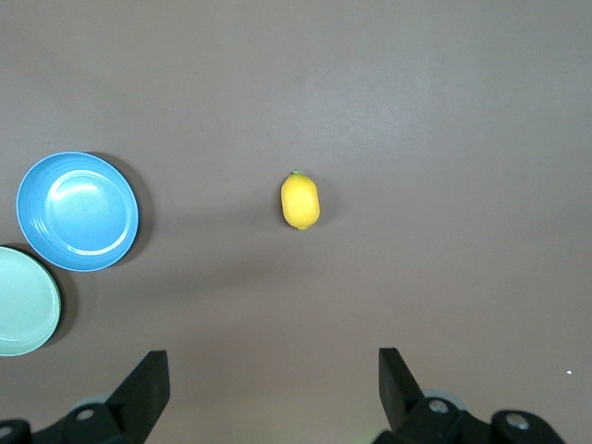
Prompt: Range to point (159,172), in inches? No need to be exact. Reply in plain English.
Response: Close to 23 inches.

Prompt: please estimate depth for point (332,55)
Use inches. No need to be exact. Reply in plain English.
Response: Approximately 22 inches.

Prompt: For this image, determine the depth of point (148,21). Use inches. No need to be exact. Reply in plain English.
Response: It's roughly 22 inches from the lens.

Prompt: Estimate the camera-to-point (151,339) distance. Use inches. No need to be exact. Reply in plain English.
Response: I'd say 25 inches.

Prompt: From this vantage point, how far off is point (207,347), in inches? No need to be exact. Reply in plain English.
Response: I'd say 25 inches.

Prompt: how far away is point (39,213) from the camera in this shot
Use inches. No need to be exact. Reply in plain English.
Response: 23 inches.

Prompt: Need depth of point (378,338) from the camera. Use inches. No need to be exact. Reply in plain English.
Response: Close to 25 inches.

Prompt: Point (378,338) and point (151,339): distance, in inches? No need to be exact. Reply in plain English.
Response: Around 16 inches, point to point.

